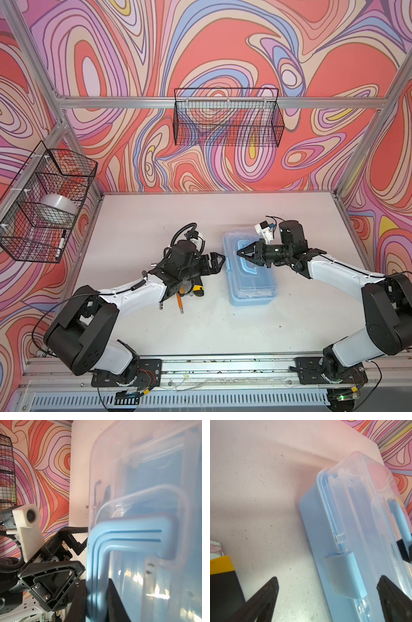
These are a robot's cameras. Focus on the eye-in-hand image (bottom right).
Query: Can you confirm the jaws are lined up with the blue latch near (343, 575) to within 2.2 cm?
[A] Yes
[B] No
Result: B
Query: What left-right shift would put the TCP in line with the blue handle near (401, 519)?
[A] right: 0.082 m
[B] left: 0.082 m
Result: A
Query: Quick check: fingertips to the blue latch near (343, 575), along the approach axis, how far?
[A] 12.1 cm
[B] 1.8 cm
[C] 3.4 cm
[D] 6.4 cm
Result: C
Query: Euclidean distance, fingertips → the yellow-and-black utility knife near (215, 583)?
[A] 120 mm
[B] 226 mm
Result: A
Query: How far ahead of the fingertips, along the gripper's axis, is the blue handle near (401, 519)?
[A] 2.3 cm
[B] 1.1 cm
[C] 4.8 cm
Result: C
